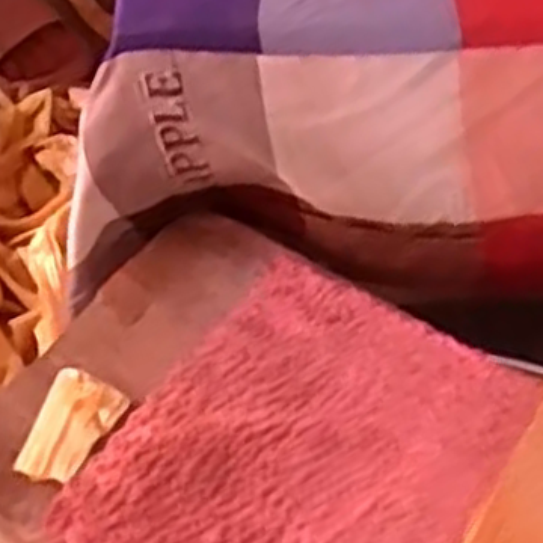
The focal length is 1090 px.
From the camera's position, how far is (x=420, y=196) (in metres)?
0.446

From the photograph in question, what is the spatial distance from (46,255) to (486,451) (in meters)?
0.420

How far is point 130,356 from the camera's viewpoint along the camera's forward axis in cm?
44.3

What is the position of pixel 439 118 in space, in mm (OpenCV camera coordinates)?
(67, -61, 431)

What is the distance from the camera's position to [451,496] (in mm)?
390

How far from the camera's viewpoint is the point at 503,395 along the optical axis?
0.414 meters

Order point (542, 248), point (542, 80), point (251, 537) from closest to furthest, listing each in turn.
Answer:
point (251, 537) → point (542, 80) → point (542, 248)

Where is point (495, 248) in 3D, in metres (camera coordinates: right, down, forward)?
(0.096, -0.010, 0.470)

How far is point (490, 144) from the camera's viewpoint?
17.15 inches

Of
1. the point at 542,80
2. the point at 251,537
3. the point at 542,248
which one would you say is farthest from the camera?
the point at 542,248

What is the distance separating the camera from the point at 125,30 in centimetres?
42.0

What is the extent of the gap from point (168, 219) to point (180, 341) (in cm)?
6.9

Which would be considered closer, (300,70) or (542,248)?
(300,70)

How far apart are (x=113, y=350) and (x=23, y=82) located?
61.2 cm

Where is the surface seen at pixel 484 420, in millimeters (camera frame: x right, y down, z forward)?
(79, 54, 408)

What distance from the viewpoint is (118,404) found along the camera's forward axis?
422mm

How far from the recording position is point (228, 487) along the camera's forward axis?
1.299ft

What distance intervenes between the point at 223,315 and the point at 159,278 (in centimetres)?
3.7

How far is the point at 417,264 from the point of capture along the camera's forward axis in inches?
19.16

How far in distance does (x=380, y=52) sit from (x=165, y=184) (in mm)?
106

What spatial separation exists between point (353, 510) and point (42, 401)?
0.127 meters

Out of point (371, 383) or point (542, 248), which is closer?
point (371, 383)

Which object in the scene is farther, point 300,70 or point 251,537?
point 300,70
